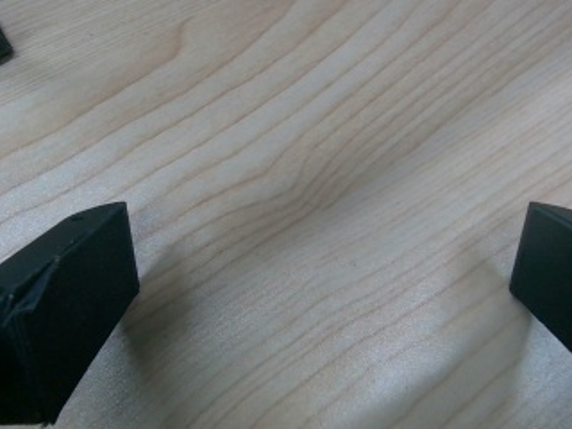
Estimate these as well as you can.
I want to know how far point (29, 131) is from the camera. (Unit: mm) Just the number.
153
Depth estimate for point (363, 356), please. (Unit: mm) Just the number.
122
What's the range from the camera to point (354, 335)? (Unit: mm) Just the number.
125
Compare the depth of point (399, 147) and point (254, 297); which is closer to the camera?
point (254, 297)
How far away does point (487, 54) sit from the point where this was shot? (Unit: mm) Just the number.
172
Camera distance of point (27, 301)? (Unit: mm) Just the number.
62
